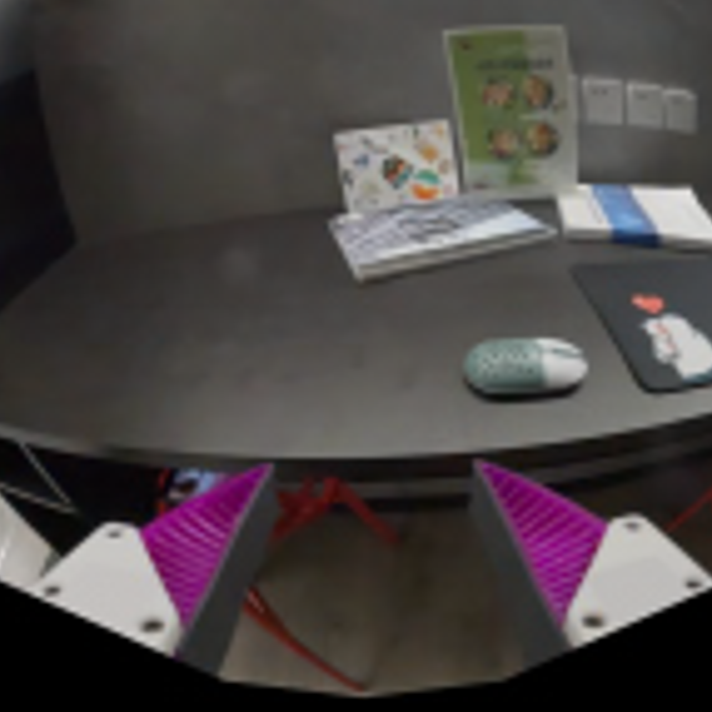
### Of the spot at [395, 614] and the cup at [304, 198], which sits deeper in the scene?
No cup in view

### Depth estimate for the spot at [500, 37], please.
530 mm

### How much extra depth does the spot at [97, 445] have over the spot at [191, 535]?
251 mm

### Based on this photo, what's the distance between the spot at [385, 550] and the pale grey-green mouse at [530, 365]?
1130 mm

### Give the pixel coordinates of the upright green-and-white leaflet.
[510, 107]

